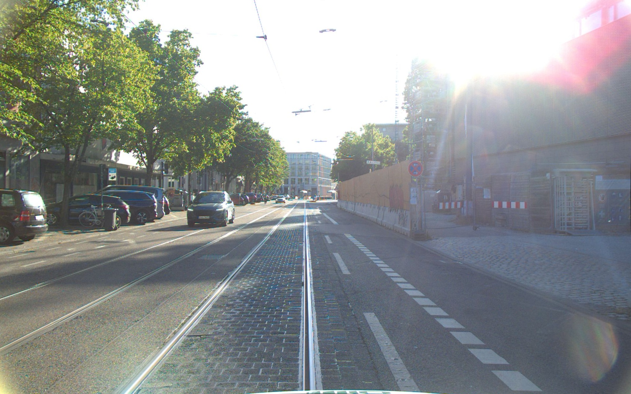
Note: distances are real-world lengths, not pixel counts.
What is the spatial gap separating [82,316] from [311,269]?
5.27 metres

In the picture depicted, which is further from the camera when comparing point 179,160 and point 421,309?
point 179,160

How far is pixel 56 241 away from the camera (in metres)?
17.3

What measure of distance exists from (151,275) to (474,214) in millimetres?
16862

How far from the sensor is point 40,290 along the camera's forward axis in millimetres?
8134

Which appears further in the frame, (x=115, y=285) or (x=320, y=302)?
(x=115, y=285)

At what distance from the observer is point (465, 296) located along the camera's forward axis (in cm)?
832

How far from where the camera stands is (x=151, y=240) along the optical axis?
17.6 m

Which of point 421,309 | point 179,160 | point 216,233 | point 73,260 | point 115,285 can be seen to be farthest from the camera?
point 179,160

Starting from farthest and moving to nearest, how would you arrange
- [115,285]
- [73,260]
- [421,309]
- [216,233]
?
[216,233] > [73,260] > [115,285] > [421,309]

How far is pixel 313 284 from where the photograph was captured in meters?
9.09

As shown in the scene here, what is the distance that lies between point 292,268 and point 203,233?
1021cm

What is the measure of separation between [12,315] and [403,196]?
18704 mm

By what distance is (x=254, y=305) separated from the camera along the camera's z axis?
7.17 metres

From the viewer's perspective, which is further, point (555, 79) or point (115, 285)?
point (555, 79)

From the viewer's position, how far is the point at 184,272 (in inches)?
401

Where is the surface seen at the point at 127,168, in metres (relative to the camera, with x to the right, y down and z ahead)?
(-14.54, -1.84, 39.91)

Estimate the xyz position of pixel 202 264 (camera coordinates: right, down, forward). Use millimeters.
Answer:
(-2510, 1439, 11283)

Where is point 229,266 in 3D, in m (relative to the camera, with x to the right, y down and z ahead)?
(-1.92, 1.46, 11.14)

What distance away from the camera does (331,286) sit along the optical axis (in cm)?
889

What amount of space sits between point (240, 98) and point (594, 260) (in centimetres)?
2799

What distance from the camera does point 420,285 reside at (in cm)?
937

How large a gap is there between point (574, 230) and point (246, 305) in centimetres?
1671
